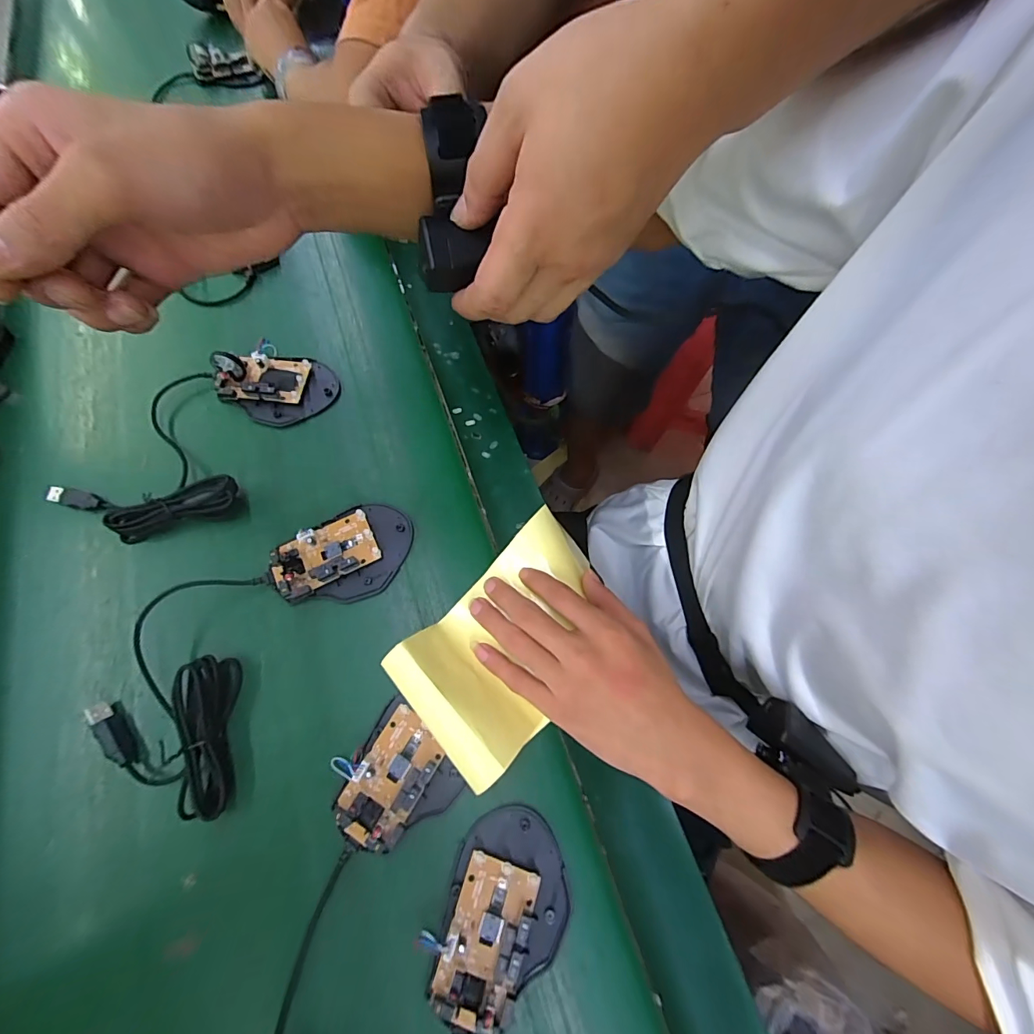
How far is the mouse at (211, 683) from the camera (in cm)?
31.6
